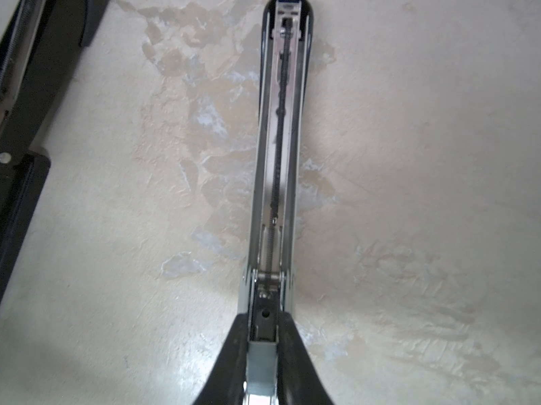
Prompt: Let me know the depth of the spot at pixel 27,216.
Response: around 0.140 meters

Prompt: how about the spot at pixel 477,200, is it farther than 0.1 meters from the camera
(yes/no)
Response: yes

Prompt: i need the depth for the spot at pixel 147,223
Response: around 0.141 meters

